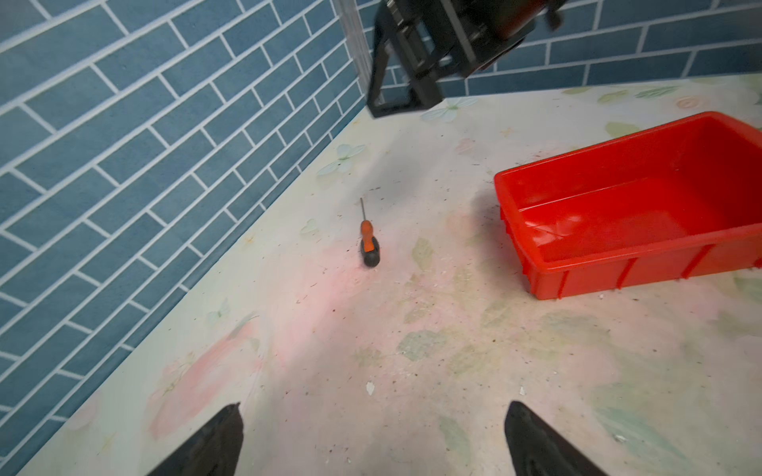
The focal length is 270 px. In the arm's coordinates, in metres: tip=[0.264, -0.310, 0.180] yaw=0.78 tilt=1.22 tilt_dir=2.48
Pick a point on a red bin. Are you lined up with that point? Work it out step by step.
Red bin: at (618, 214)
Spot straight below the gripper: (442, 460)
Gap right in the picture ≈ 0.220 m
Gap up in the picture ≈ 0.189 m
Picture right, in the arm's axes = (cos(yaw), sin(yaw)) = (cos(0.78), sin(0.78)) = (0.711, 0.703)
Picture up, in the arm's axes = (-sin(yaw), cos(yaw)) = (-0.703, 0.711)
Move = gap right * picture right + gap up * picture up = 0.220 * (0.711, 0.703) + 0.189 * (-0.703, 0.711) = (0.024, 0.289) m
Target = tip + move = (0.264, -0.310) + (0.024, 0.289) = (0.288, -0.021) m
Length of the move = sqrt(0.024^2 + 0.289^2) = 0.290 m
Lined up (within 0.02 m)? 0.290 >= 0.02, so no
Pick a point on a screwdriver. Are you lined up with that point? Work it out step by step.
Screwdriver: at (368, 243)
Spot straight below the gripper: (442, 460)
Gap right in the picture ≈ -0.058 m
Gap up in the picture ≈ 0.222 m
Picture right, in the arm's axes = (cos(yaw), sin(yaw)) = (cos(0.78), sin(0.78)) = (0.711, 0.703)
Picture up, in the arm's axes = (-sin(yaw), cos(yaw)) = (-0.703, 0.711)
Move = gap right * picture right + gap up * picture up = -0.058 * (0.711, 0.703) + 0.222 * (-0.703, 0.711) = (-0.197, 0.117) m
Target = tip + move = (0.264, -0.310) + (-0.197, 0.117) = (0.067, -0.193) m
Length of the move = sqrt((-0.197)^2 + 0.117^2) = 0.229 m
Lined up (within 0.02 m)? 0.229 >= 0.02, so no
